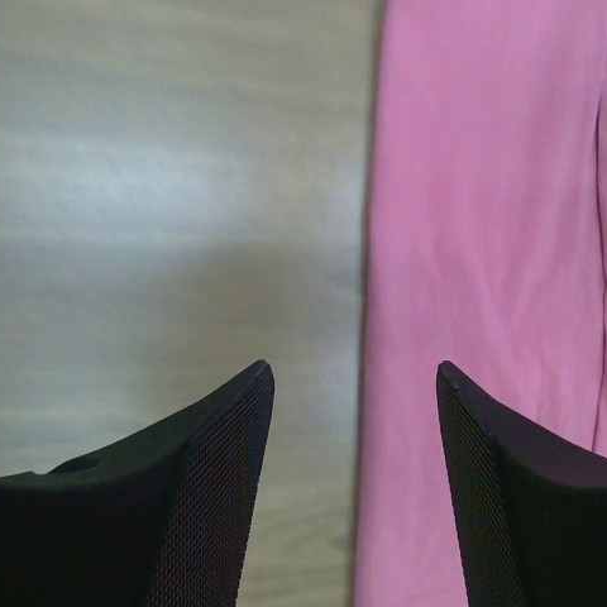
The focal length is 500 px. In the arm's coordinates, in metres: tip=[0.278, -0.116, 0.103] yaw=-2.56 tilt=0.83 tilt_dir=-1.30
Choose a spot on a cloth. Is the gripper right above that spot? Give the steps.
Cloth: at (564, 208)
Going straight down, the gripper lands at: (299, 331)
Gap right in the image ≈ 0.145 m
Gap up in the image ≈ 0.061 m
Image right, in the arm's axes = (cos(yaw), sin(yaw)) = (cos(-2.56), sin(-2.56)) = (-0.836, -0.549)
Image up, in the arm's axes = (-sin(yaw), cos(yaw)) = (0.549, -0.836)
Move = gap right × image right + gap up × image up = 0.145 × (-0.836, -0.549) + 0.061 × (0.549, -0.836) = (-0.088, -0.131) m
Target = tip + move = (0.278, -0.116) + (-0.088, -0.131) = (0.190, -0.247) m
Length of the move = √((-0.088)² + (-0.131)²) = 0.158 m
Lined up (within 0.02 m)? 0.158 ≥ 0.02, so no
